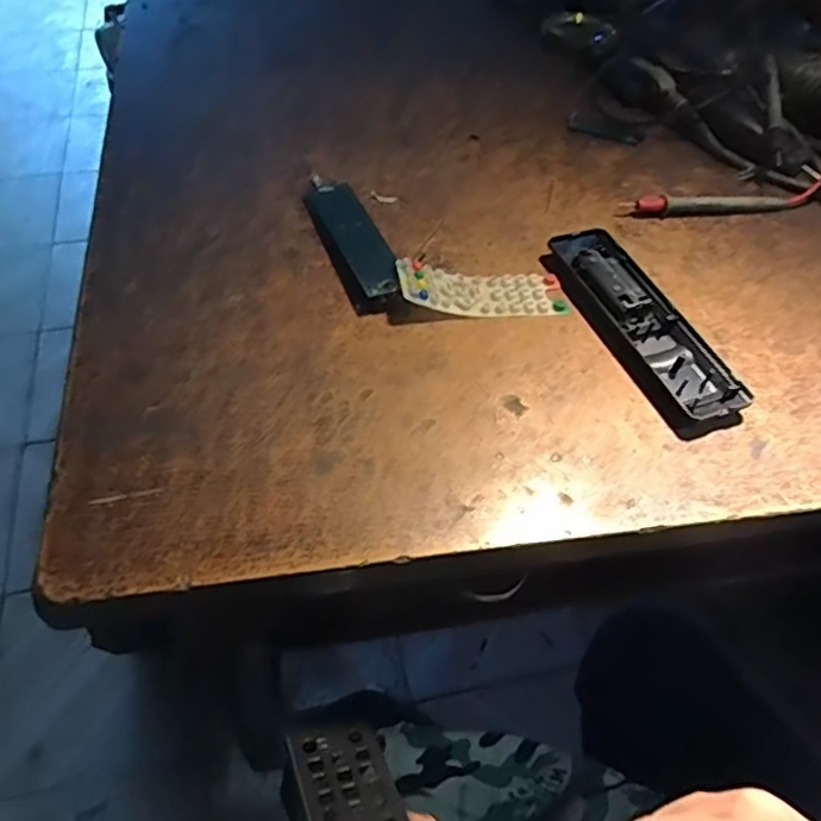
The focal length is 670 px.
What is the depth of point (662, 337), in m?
0.355
